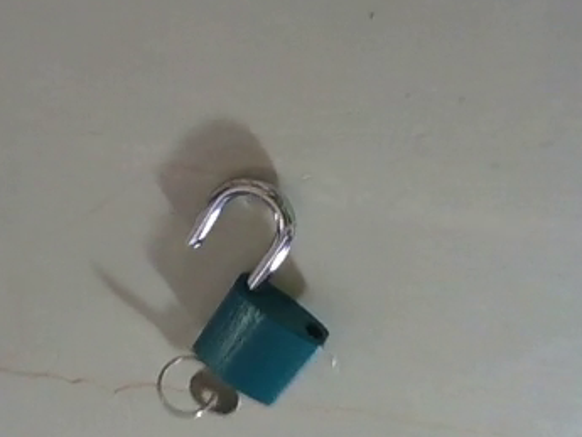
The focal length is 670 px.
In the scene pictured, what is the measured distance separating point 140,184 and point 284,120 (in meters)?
0.038

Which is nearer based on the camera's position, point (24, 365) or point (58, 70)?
point (58, 70)

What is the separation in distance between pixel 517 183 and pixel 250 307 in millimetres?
61

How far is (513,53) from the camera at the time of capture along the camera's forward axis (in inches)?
4.93

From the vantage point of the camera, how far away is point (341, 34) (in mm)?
129

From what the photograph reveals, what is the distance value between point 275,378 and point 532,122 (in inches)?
3.04

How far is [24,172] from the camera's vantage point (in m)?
0.159

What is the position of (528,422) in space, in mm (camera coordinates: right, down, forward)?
(54, 47, 160)

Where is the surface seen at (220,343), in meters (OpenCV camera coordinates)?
(-0.017, 0.030, 0.156)

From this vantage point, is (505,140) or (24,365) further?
(24,365)

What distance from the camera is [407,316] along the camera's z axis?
15.4 cm

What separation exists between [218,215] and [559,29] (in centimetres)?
7.6

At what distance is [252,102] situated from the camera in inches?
5.46

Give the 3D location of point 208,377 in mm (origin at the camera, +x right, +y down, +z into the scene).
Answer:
(-22, 43, 176)

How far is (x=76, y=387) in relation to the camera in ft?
0.621

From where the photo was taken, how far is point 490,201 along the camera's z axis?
13.8 centimetres

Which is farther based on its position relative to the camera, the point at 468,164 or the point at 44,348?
the point at 44,348

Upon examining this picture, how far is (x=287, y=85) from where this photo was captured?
136 millimetres

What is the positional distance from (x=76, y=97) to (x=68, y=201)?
28 mm

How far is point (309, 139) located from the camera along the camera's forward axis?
0.140m

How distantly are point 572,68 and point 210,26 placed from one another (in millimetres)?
67
